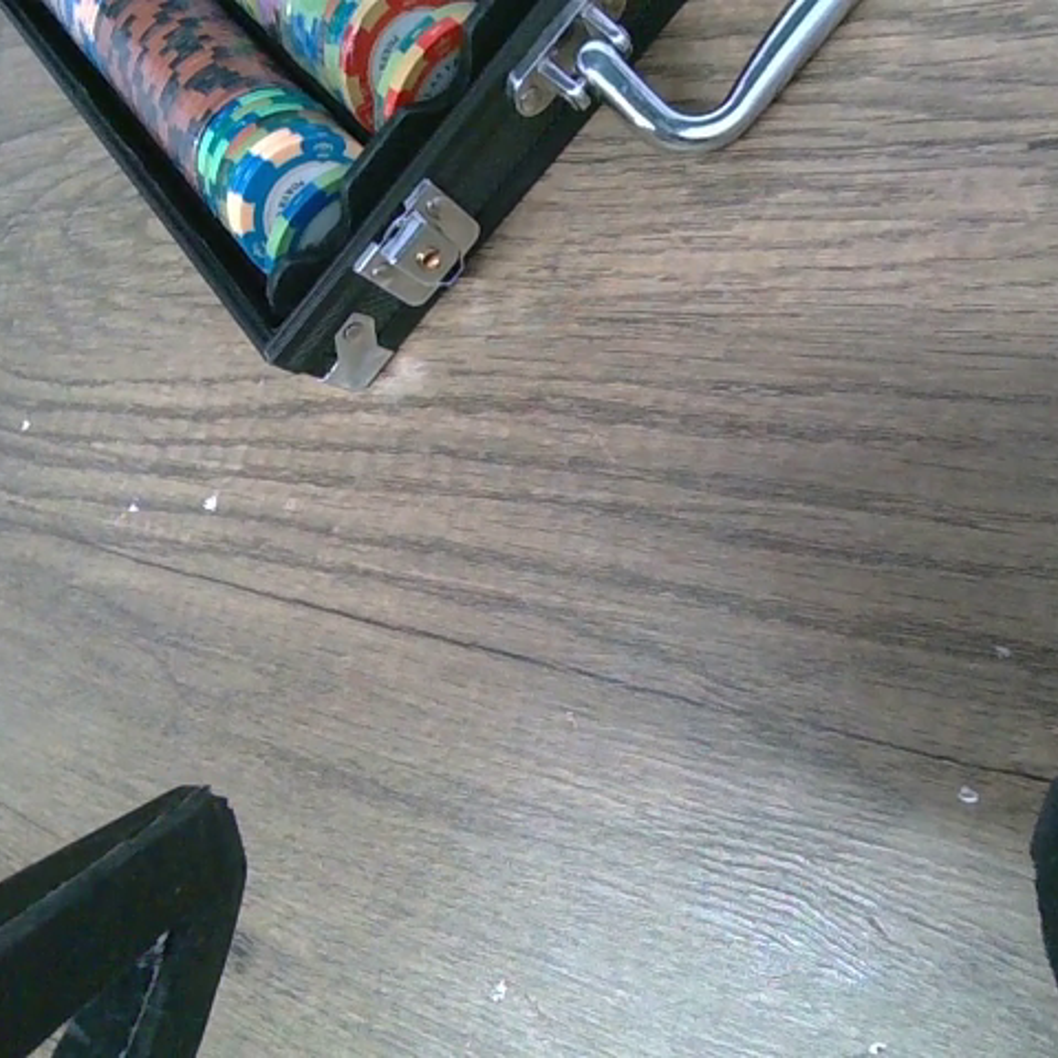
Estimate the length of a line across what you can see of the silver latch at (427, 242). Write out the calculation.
Physical size ≈ 2.7 cm
Edges: (387, 292), (458, 205)
Apparent size = √((458 − 387)² + (292 − 205)²) = 112 px
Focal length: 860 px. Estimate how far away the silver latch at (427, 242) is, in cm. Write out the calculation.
Depth = focal length × physical size ÷ apparent size = 860 × 2.7 ÷ 112 = 20.7 cm
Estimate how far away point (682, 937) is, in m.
0.18
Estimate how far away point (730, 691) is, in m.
0.18
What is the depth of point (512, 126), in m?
0.20
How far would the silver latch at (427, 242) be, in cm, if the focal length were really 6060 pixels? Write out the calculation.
Depth = focal length × physical size ÷ apparent size = 6060 × 2.7 ÷ 112 = 146.1 cm
